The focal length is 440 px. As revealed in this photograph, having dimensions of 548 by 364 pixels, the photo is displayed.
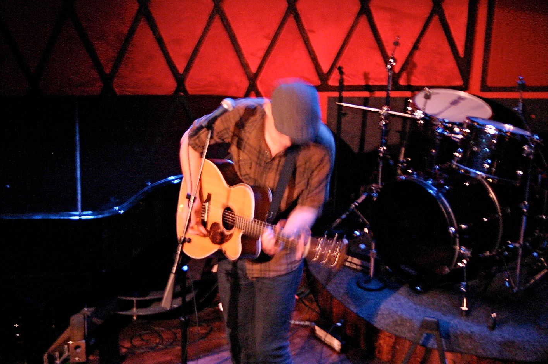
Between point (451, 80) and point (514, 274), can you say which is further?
point (451, 80)

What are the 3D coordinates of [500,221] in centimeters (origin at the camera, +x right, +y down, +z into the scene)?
(171, 30, 335)

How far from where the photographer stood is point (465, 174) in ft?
11.4

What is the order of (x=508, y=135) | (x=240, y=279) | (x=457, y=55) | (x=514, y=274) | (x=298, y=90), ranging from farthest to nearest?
(x=457, y=55) > (x=514, y=274) > (x=508, y=135) > (x=240, y=279) > (x=298, y=90)

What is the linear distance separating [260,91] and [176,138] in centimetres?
102

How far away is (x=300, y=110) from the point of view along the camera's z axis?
183 cm

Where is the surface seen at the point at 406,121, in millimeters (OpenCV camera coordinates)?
(1420, -650, 4741)

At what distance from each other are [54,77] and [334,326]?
3.77 meters

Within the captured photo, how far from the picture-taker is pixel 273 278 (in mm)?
2134

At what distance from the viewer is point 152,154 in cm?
420

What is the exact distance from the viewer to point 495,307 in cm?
343

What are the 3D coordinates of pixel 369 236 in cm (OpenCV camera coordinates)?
(89, 51, 408)

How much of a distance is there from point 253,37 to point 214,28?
16.5 inches

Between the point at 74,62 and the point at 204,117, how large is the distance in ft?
10.5

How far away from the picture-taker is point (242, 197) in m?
2.24

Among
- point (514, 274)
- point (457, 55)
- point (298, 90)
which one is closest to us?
point (298, 90)

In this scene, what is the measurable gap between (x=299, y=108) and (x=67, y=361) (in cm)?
235

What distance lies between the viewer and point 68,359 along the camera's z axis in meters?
2.92

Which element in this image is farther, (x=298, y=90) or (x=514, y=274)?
(x=514, y=274)

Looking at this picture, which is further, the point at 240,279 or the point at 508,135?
the point at 508,135

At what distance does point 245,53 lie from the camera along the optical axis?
4.66 metres

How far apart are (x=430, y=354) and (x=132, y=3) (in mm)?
4184

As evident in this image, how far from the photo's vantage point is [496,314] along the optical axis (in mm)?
3323
